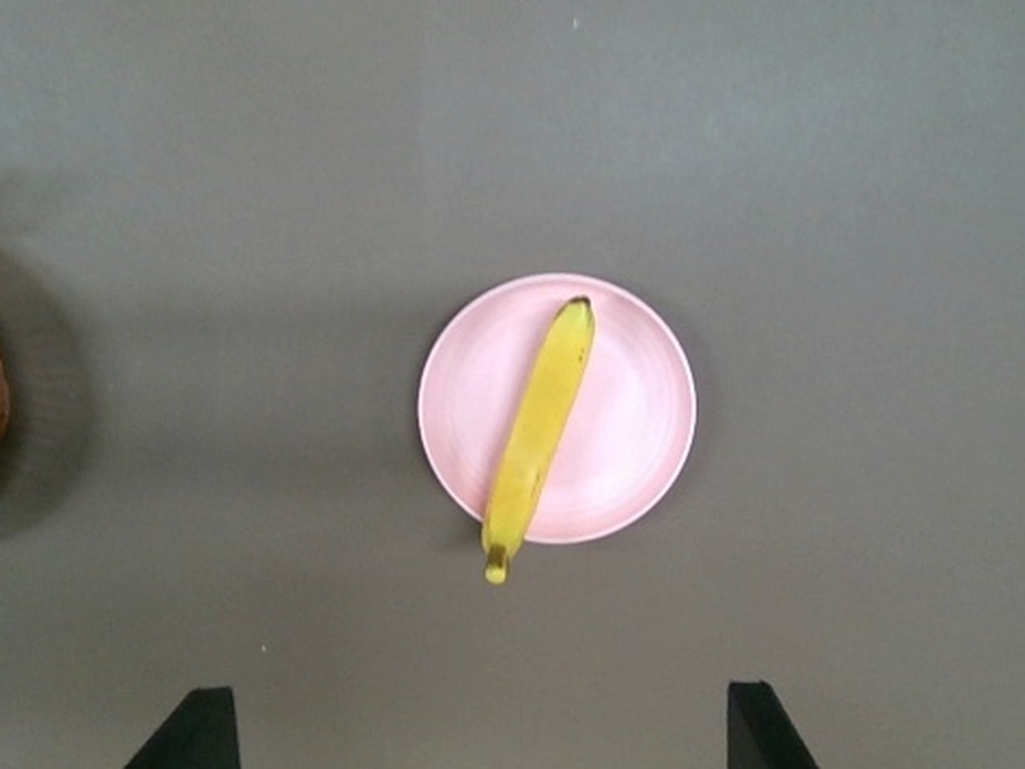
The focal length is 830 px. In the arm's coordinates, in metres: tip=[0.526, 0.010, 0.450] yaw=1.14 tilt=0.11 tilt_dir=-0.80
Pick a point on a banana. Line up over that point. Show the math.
Banana: at (559, 370)
Spot straight below the gripper: (542, 345)
Offset right in the image ≈ 0.012 m
Offset up in the image ≈ -0.015 m
Image right, in the arm's axes = (cos(yaw), sin(yaw)) = (cos(1.14), sin(1.14)) = (0.418, 0.909)
Image up, in the arm's axes = (-sin(yaw), cos(yaw)) = (-0.909, 0.418)
Move = offset right · image right + offset up · image up = 0.012 · (0.418, 0.909) + (-0.015) · (-0.909, 0.418) = (0.019, 0.005) m
Target = tip + move = (0.526, 0.010) + (0.019, 0.005) = (0.545, 0.015) m
Distance to move = √(0.019² + 0.005²) = 0.01965 m
Lined up already (within 0.02 m)? 0.01965 < 0.02, so yes
